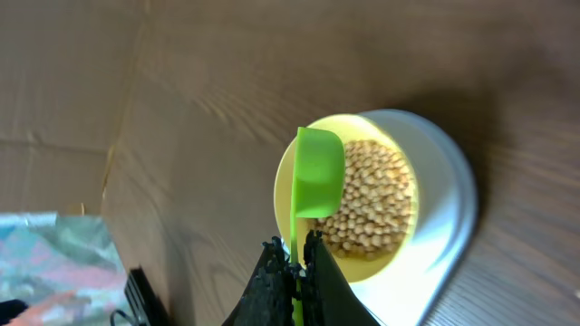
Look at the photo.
**Question:** Camera-wise, the point at (x=338, y=118) or the point at (x=184, y=148), which is closer?
(A) the point at (x=338, y=118)
(B) the point at (x=184, y=148)
**Answer:** (A)

**Question:** Need the closer of the point at (x=419, y=113) and the point at (x=420, y=267) to the camera.
(A) the point at (x=419, y=113)
(B) the point at (x=420, y=267)
**Answer:** (B)

**Question:** How far back from the lens is the point at (x=528, y=139)?
(A) 203 mm
(B) 142 mm
**Answer:** (A)

**Question:** Give the depth of the point at (x=407, y=32) relative to the camera.
(A) 52 mm
(B) 157 mm
(C) 90 mm
(D) 272 mm
**Answer:** (D)

**Question:** I want to know how far the point at (x=420, y=60) is from the camera.
(A) 120 mm
(B) 386 mm
(C) 177 mm
(D) 261 mm
**Answer:** (D)

**Question:** What distance is there between the point at (x=338, y=118) and the point at (x=420, y=267)?
(A) 71 mm
(B) 123 mm
(C) 215 mm
(D) 373 mm
**Answer:** (B)

